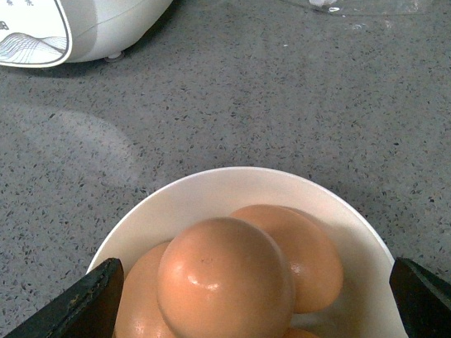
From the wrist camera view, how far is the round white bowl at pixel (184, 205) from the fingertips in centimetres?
Approximately 5.6 cm

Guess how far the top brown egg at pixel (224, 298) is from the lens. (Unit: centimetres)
Approximately 8.5 cm

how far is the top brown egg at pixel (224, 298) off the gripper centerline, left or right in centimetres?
0.8 cm to the left

